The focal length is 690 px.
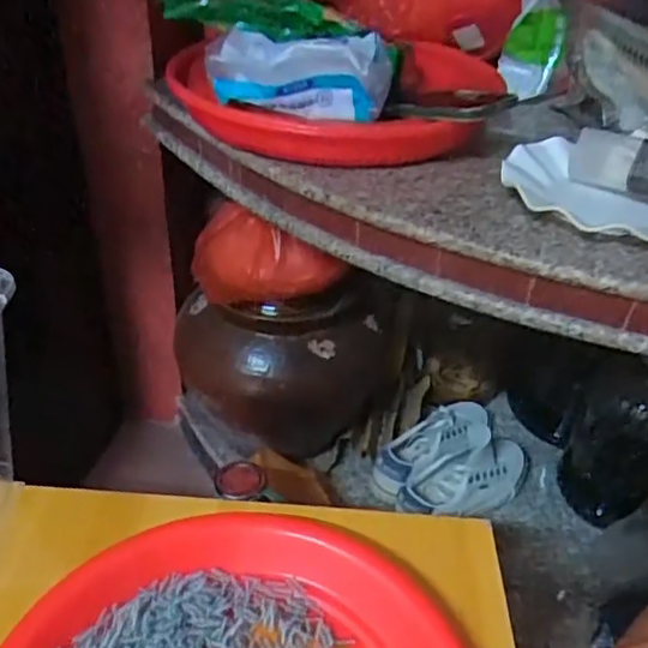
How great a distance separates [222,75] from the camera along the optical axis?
1.982 ft

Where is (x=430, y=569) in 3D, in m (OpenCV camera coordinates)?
(0.062, 0.144, 0.402)

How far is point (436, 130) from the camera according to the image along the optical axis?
2.029 feet

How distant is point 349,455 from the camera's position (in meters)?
1.00

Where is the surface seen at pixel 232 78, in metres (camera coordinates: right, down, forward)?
(-0.080, -0.214, 0.598)

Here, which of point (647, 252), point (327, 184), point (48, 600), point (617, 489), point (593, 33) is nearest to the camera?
point (48, 600)

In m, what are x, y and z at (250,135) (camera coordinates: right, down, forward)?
(-0.067, -0.172, 0.625)

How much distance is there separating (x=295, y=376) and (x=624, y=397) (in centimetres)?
42.6

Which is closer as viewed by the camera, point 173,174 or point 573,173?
point 573,173

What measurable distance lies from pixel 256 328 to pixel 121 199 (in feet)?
0.81

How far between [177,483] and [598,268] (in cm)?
78.5

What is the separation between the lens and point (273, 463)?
91.4 cm

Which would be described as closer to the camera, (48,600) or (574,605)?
(48,600)

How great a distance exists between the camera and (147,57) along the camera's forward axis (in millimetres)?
721

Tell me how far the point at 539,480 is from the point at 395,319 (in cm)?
33.2

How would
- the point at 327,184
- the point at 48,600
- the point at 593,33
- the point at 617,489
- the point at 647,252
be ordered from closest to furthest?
the point at 48,600, the point at 647,252, the point at 327,184, the point at 593,33, the point at 617,489

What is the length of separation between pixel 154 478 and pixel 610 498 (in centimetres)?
68.9

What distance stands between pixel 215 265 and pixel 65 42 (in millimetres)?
290

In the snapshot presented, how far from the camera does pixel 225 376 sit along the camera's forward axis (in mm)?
895

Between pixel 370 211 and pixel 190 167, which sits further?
pixel 190 167

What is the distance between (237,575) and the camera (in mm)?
388

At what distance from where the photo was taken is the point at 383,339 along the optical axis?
104.9 centimetres

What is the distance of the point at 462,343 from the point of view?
3.547 feet
